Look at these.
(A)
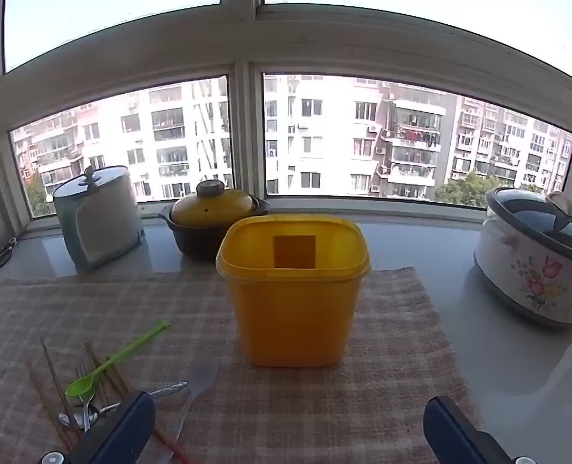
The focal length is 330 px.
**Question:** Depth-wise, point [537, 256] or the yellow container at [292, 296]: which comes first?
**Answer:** the yellow container at [292, 296]

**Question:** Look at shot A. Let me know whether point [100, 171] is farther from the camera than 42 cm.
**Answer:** yep

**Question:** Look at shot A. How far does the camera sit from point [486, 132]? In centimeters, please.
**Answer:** 64.8 cm

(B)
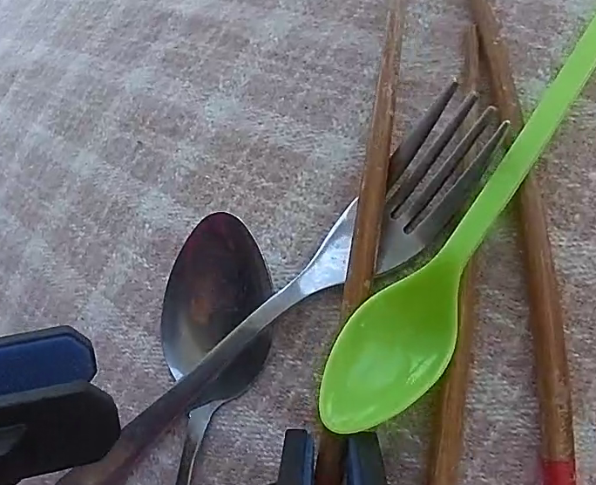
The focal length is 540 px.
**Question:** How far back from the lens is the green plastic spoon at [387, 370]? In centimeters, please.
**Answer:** 11.6 cm

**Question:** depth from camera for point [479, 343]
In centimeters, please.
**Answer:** 12.0 cm

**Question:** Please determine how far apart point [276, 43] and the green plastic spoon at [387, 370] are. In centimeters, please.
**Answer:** 11.9 cm

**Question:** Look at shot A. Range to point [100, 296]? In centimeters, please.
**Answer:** 46.4 cm

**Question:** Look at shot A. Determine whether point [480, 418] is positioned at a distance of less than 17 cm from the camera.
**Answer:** nope

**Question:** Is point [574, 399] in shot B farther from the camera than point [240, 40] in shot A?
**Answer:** nope

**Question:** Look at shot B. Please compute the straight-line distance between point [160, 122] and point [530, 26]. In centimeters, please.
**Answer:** 12.9 cm

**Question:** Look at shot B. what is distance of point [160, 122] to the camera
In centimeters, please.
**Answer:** 18.7 cm

